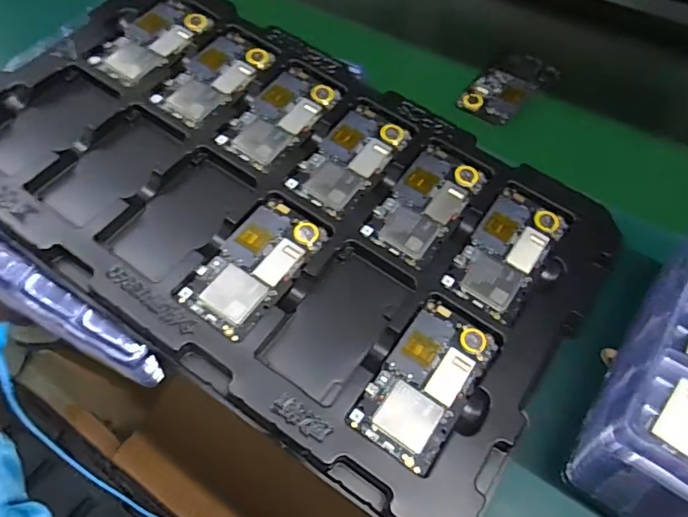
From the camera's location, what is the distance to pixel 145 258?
0.418 meters

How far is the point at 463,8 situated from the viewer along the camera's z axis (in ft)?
2.914

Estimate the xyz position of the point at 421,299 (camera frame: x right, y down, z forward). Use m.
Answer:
(0.063, 0.035, 0.422)

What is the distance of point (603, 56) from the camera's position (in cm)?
83.1

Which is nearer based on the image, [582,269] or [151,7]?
[582,269]

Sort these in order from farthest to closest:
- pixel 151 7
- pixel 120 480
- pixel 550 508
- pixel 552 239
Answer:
pixel 120 480, pixel 151 7, pixel 552 239, pixel 550 508

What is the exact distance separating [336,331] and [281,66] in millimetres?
289

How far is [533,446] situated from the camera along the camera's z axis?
1.265 feet

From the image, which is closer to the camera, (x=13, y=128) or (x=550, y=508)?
(x=550, y=508)

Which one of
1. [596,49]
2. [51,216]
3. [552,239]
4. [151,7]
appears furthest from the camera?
[596,49]

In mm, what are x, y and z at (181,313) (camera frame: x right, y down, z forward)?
(-127, 43, 395)

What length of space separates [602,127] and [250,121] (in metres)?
0.441

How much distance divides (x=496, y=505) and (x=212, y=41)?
514mm

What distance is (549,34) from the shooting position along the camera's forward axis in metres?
0.862

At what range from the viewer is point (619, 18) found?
794mm

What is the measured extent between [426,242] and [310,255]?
0.103 meters

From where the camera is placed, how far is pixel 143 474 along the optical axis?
78.7 centimetres

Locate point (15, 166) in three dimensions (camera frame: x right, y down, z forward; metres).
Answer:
(-0.292, -0.081, 0.452)

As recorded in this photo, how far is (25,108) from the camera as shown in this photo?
49.2 centimetres

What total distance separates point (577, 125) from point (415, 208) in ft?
1.108

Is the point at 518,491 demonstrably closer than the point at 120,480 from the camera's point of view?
Yes

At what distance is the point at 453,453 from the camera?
0.378 meters

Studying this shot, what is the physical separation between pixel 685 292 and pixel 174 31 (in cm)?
52.9
